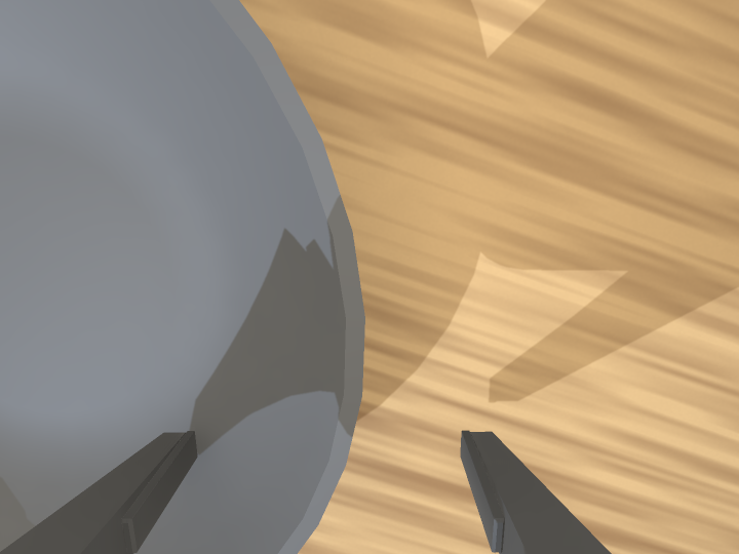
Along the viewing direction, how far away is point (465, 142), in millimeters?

88 mm

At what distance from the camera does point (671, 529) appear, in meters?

0.113 m

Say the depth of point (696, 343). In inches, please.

3.9 in

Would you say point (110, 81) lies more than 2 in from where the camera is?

Yes

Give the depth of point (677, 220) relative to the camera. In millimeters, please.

92 mm

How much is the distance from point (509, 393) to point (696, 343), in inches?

1.8 in

